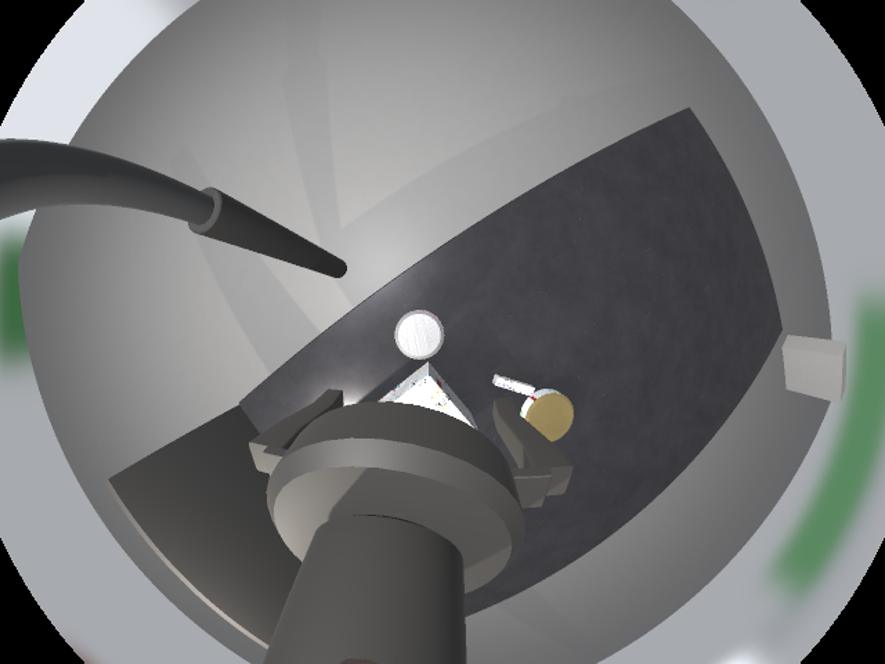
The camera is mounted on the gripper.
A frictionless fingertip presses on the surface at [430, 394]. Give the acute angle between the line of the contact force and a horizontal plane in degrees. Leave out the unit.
90

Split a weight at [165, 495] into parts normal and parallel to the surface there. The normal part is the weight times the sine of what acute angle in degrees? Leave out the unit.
0

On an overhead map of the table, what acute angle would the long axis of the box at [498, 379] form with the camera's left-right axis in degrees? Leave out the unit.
19

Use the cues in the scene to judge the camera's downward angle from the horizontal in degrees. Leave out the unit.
85

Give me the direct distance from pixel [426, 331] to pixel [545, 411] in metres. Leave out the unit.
0.245

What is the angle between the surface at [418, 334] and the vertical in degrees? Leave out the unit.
90

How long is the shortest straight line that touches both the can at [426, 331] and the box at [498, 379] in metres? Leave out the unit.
0.108

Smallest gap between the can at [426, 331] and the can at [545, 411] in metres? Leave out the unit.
0.176

